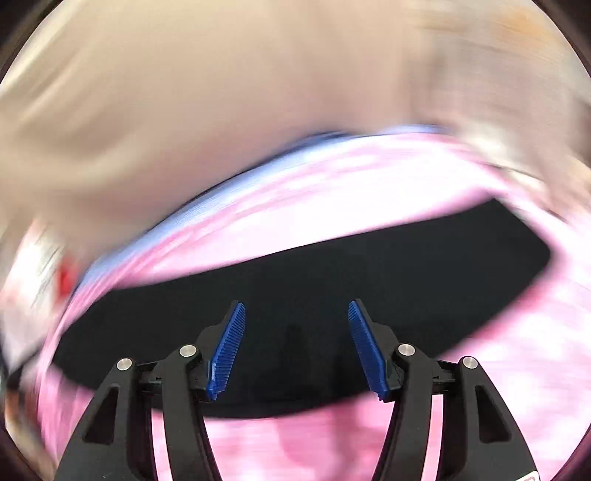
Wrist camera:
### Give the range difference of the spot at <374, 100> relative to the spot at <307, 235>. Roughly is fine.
approx. 0.09 meters

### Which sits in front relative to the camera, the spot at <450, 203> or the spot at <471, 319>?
the spot at <471, 319>

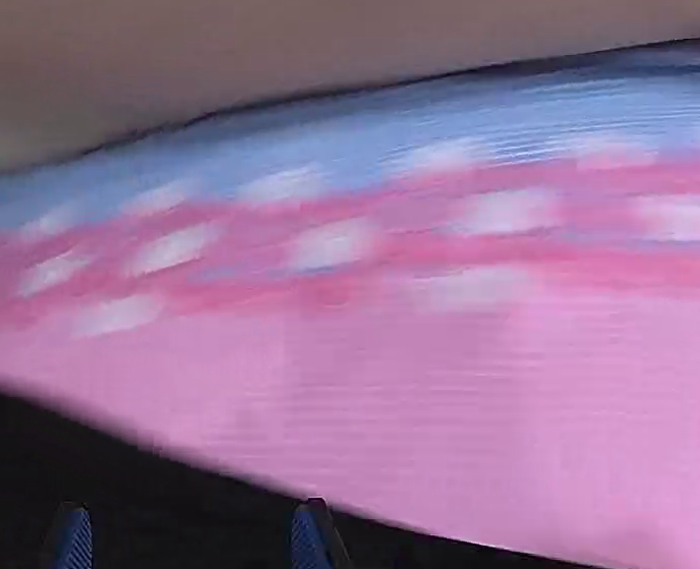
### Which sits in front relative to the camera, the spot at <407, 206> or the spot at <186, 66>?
the spot at <407, 206>

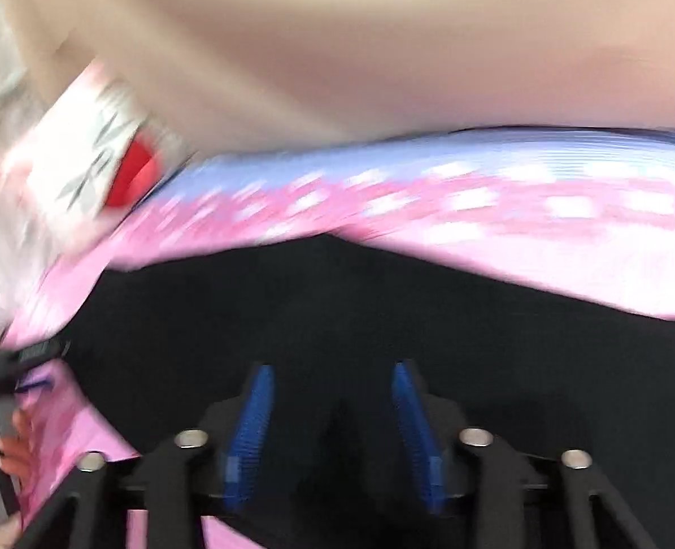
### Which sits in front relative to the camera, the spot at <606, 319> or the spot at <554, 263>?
the spot at <606, 319>

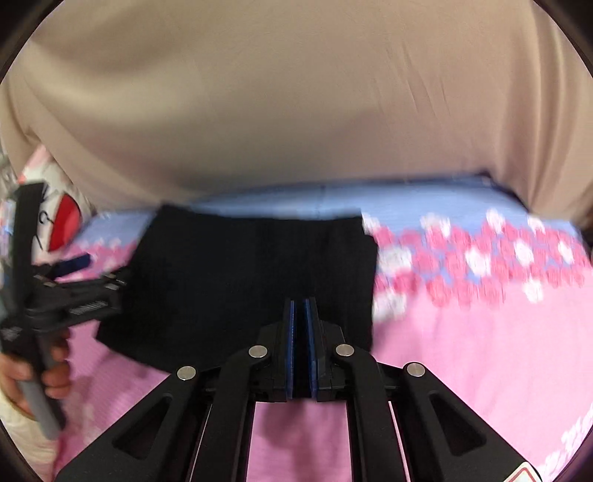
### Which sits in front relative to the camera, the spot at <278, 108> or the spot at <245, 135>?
the spot at <278, 108>

